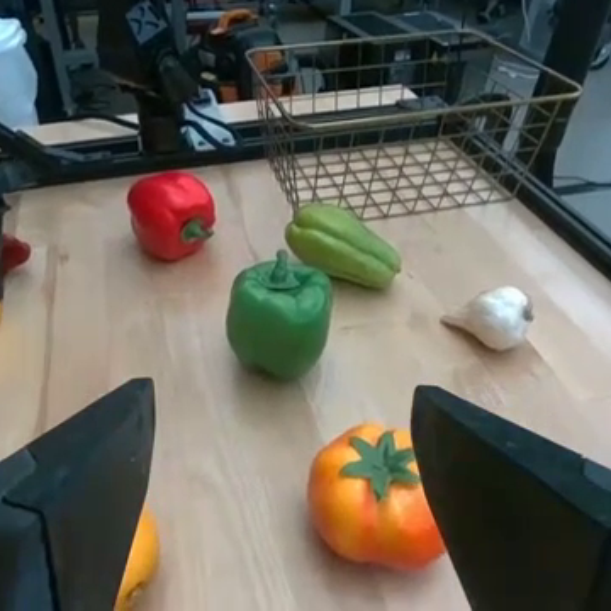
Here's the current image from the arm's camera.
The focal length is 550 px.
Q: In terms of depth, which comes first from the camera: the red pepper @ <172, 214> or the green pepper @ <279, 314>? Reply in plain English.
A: In this photo, of the red pepper @ <172, 214> and the green pepper @ <279, 314>, the one closer to the camera is the green pepper.
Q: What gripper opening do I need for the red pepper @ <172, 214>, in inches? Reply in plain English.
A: A gripper closing on the red pepper @ <172, 214> needs an opening of about 3.2 in.
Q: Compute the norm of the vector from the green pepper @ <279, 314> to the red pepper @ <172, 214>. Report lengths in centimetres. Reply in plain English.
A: The green pepper @ <279, 314> and the red pepper @ <172, 214> are 17.9 cm apart.
